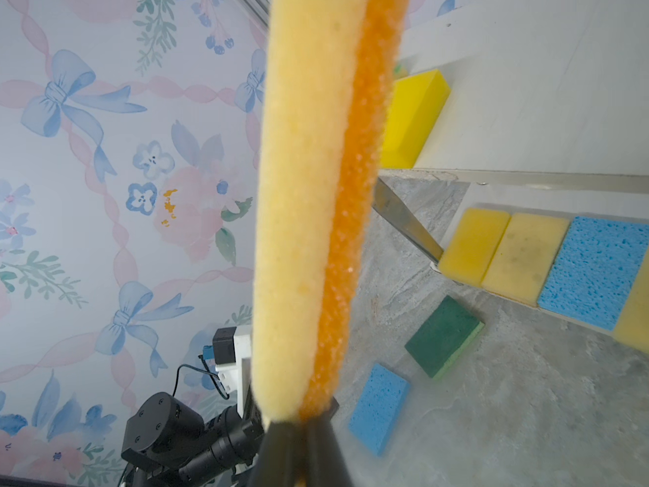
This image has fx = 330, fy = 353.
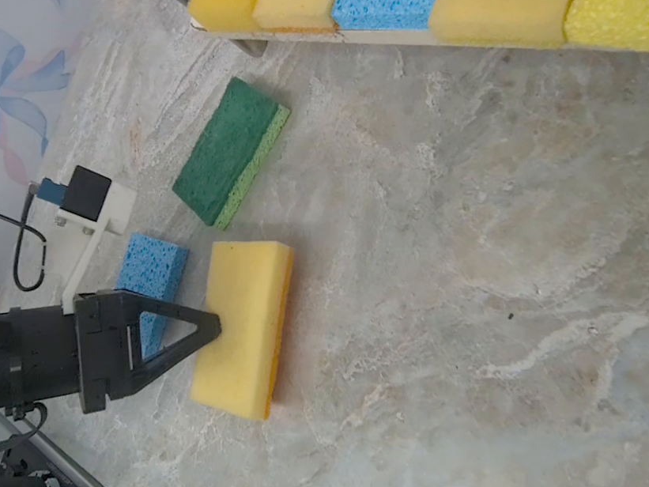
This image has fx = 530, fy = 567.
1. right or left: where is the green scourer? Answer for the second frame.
Left.
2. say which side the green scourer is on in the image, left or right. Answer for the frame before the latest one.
Right.
